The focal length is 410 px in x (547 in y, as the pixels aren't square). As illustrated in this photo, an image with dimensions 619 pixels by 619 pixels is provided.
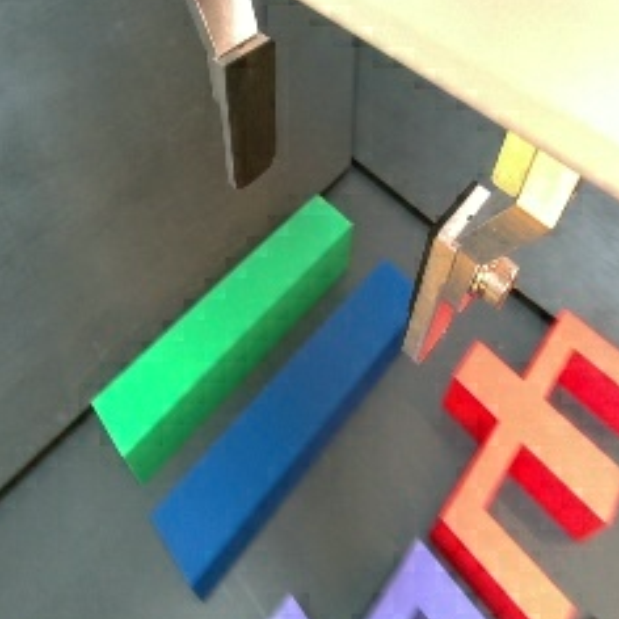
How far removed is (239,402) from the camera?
0.935ft

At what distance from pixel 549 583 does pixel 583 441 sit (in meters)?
0.071

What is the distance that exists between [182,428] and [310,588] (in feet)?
0.354

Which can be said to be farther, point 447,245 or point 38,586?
point 38,586

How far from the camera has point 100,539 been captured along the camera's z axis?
24.0 centimetres

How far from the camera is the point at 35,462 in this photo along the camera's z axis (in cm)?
26.1

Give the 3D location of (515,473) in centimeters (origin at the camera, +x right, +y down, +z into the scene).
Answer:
(13.1, 7.9, 26.1)

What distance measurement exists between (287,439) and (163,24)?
0.206m

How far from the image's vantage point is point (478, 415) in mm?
263

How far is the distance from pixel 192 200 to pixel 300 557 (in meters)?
0.198

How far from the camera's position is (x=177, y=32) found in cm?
26.3

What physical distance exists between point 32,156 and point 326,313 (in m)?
0.203

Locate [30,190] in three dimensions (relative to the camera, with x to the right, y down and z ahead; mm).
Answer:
(-152, -49, 220)

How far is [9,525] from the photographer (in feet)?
0.795

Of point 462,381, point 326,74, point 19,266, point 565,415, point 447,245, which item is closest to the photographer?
point 447,245

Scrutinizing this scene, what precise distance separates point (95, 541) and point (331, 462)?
148 mm

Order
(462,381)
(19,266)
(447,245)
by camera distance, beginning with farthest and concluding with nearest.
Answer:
(462,381)
(19,266)
(447,245)

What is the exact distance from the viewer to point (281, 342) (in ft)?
1.015

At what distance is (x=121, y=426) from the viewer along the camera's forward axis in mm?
235

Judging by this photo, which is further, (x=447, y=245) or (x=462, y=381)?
(x=462, y=381)

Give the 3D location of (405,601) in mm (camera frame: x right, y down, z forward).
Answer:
(48, 110, 202)

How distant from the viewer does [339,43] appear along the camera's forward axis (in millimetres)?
361

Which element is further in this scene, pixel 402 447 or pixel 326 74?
pixel 326 74
